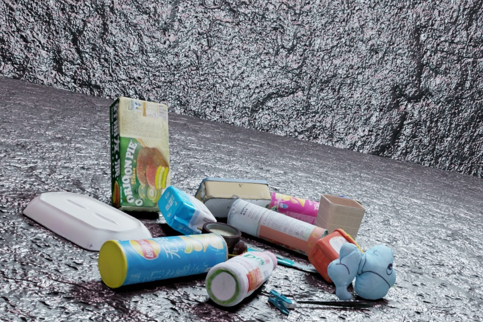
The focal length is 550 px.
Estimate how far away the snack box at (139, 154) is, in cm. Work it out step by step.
Opposite edges: (138, 99), (141, 211)
Real size across the line of sight ~ 24.1 cm
Size in the image = sqrt((141 - 138)**2 + (211 - 99)**2) = 112 px
Distance from the camera = focal length * real size / size in the image = 550 * 24.1 / 112 = 118.3 cm
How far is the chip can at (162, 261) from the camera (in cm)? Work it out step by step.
Opposite edges: (97, 267), (226, 244)
Real size across the line of sight ~ 21.0 cm
Size in the image = sqrt((226 - 97)**2 + (267 - 244)**2) = 131 px
Distance from the camera = focal length * real size / size in the image = 550 * 21.0 / 131 = 88.2 cm
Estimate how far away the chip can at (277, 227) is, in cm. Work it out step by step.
Opposite edges: (229, 210), (316, 241)
Real size across the line of sight ~ 20.2 cm
Size in the image = sqrt((316 - 229)**2 + (241 - 210)**2) = 92 px
Distance from the camera = focal length * real size / size in the image = 550 * 20.2 / 92 = 120.8 cm
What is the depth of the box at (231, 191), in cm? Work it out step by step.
Opposite edges: (194, 196), (270, 200)
Real size across the line of sight ~ 17.8 cm
Size in the image = sqrt((270 - 194)**2 + (200 - 196)**2) = 76 px
Distance from the camera = focal length * real size / size in the image = 550 * 17.8 / 76 = 128.8 cm
